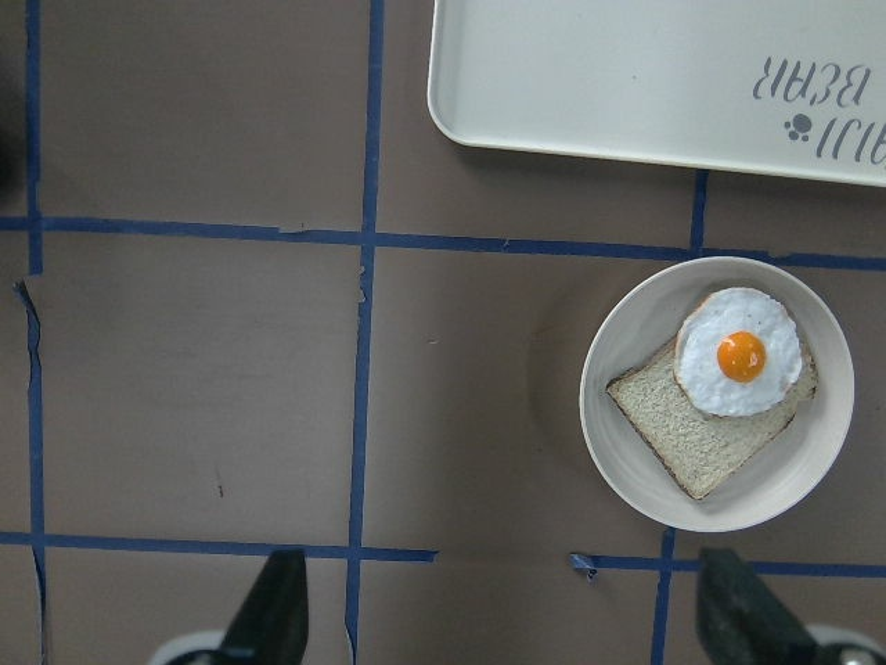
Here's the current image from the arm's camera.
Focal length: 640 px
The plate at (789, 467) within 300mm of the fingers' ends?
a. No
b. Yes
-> a
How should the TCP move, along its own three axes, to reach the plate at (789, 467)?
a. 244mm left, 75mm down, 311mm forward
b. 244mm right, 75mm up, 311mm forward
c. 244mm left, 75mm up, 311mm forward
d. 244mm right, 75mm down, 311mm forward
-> d
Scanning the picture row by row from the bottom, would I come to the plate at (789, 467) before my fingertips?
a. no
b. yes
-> a
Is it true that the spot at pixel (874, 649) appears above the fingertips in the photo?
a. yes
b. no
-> b
